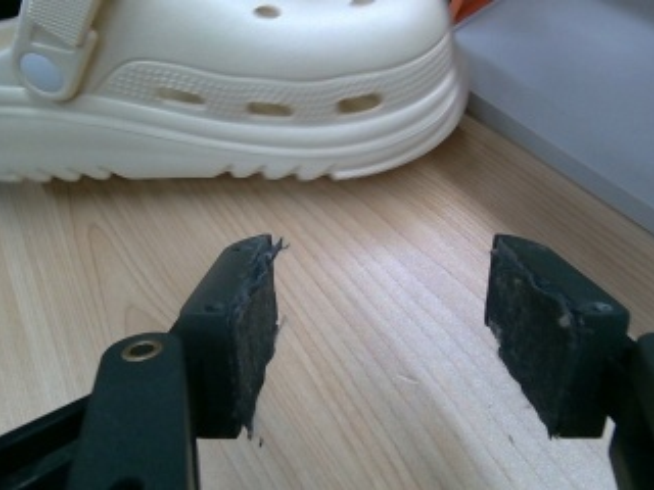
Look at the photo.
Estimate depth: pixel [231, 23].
approx. 0.175 m
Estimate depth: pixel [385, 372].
approx. 0.167 m
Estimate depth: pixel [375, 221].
approx. 0.203 m
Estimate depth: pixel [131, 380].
approx. 0.065 m
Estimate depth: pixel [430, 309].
approx. 0.177 m
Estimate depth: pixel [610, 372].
approx. 0.071 m
